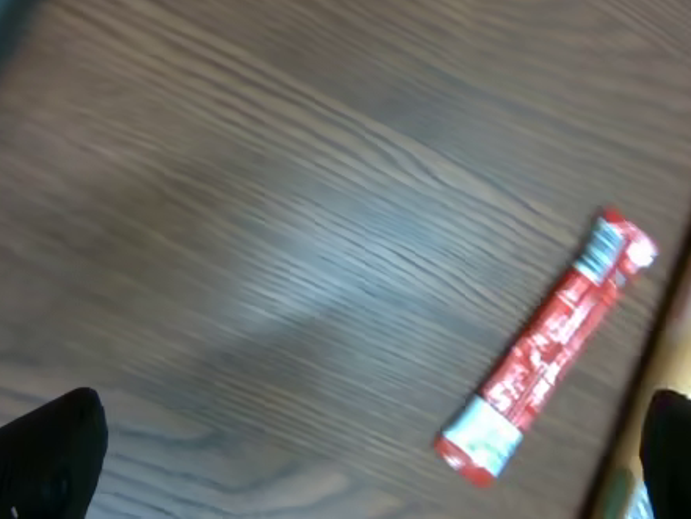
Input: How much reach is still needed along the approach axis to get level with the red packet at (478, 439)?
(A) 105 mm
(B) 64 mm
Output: A
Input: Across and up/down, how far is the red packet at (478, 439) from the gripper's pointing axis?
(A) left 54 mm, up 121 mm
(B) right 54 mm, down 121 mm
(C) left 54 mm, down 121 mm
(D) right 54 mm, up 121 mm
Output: B
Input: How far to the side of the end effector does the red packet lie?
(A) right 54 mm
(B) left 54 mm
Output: A
